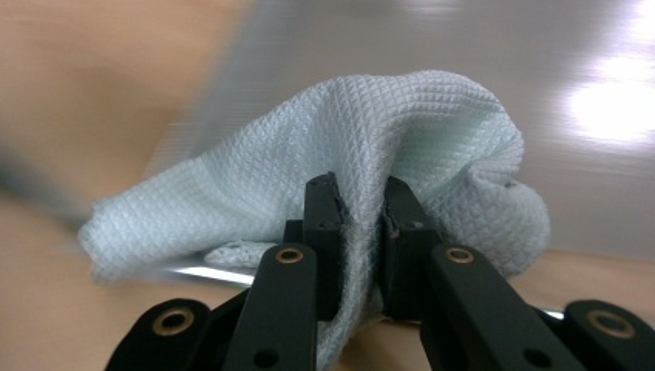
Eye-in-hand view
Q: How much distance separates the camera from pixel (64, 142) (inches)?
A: 6.1 in
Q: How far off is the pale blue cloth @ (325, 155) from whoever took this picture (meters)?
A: 0.090 m
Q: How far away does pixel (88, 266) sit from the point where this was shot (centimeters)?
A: 12.0 cm
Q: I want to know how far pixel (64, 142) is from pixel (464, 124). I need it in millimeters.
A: 172 mm
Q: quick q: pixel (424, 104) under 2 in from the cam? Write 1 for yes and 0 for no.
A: 0
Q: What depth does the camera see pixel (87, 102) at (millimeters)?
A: 169 mm
